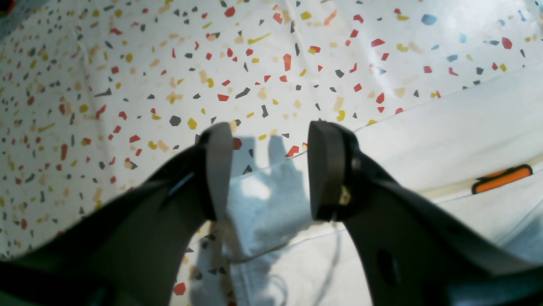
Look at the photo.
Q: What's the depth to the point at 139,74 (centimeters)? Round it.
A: 30 cm
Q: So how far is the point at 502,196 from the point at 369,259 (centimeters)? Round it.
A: 22 cm
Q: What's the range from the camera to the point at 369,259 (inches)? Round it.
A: 3 in
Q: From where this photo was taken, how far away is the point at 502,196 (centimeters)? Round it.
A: 21 cm
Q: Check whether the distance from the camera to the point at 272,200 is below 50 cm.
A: yes
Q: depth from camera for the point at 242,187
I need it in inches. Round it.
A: 10 in
